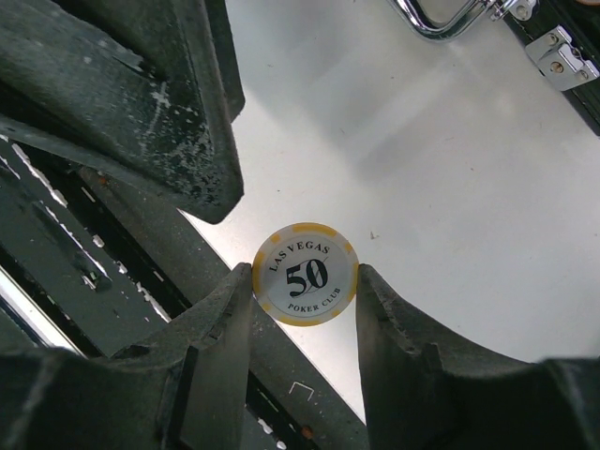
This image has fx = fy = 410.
Query: Camera distance of the silver latch at pixel (568, 70)?
1. 60.4 cm
2. 39.7 cm
3. 26.1 cm
4. 17.2 cm
Result: 4. 17.2 cm
Query: From the silver latch at pixel (568, 70), how far is the metal handle at pixel (438, 32)?
1. 11.0 cm
2. 5.9 cm
3. 20.5 cm
4. 38.2 cm
Result: 2. 5.9 cm
Query: Estimate the actual length of the silver latch at pixel (568, 70).
1. 5.3 cm
2. 2.7 cm
3. 1.4 cm
4. 10.4 cm
Result: 2. 2.7 cm
Query: Estimate the distance from the camera to the metal handle at pixel (438, 32).
1. 65.2 cm
2. 43.2 cm
3. 28.6 cm
4. 18.9 cm
Result: 4. 18.9 cm
